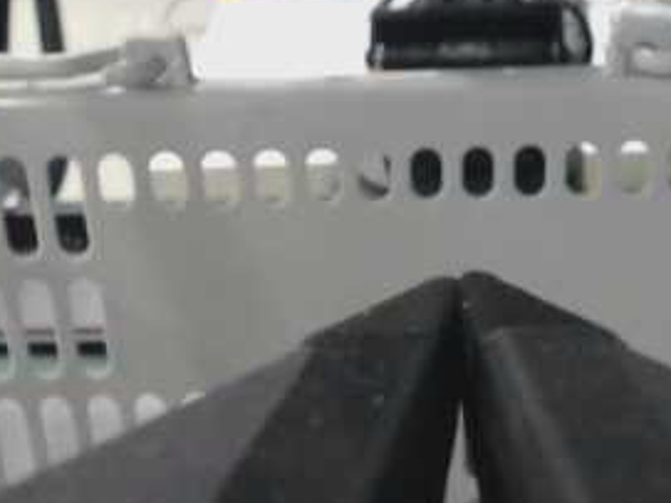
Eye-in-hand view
> Checking: how far is point 667,402 from point 652,38? Report lengths in centimeters.
approx. 34.7 cm
> Find the depth of point 630,501. Report lengths in centimeters.
approx. 8.8 cm
> From the camera's point of view, is point 446,370 or point 367,444 farther away?
point 446,370
> Let me know the depth of point 667,402. Report lengths in centimeters.
approx. 10.6 cm
